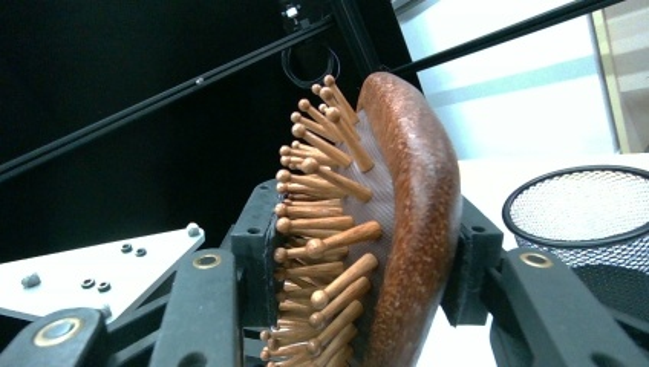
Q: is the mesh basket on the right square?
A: No, its rim is round.
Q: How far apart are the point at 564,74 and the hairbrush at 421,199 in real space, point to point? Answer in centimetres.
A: 149
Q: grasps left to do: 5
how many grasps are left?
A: 5 grasps
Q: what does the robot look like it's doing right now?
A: The gripper is holding a wooden hairbrush between its fingers.
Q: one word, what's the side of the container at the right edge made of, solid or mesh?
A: Mesh
